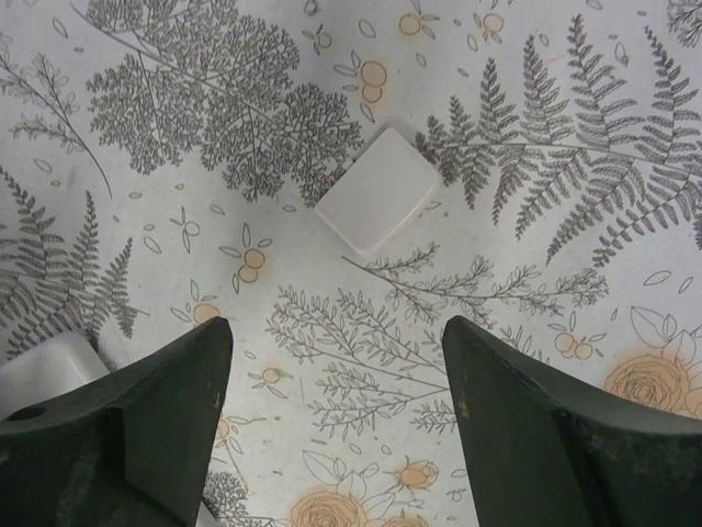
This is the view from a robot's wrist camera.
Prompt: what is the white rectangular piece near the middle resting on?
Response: It's lying on the surface printed with ferns and flowers.

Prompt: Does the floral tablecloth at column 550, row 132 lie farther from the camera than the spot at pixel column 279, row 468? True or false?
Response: false

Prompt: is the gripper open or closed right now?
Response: It's open, with a clear gap between the two dark fingers.

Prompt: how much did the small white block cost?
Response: Can't tell the price from a photo.

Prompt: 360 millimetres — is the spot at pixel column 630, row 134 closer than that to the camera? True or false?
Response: true

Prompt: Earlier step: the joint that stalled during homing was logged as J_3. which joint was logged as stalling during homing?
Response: J_3

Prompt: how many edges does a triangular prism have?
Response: A triangular prism has nine edges.

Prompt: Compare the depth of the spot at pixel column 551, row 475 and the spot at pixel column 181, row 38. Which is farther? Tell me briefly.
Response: the spot at pixel column 181, row 38

